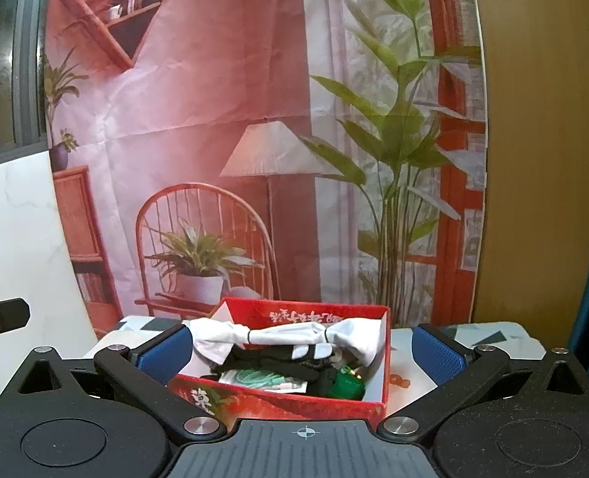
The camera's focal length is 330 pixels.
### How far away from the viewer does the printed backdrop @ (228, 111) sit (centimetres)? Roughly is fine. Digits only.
78

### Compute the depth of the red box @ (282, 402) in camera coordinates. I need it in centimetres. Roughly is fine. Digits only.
40

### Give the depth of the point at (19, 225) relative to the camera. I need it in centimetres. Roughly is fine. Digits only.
101

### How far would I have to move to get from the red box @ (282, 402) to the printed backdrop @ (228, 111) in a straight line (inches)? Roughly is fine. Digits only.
26

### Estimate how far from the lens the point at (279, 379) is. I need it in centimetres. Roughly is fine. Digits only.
48

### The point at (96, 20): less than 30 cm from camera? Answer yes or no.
No

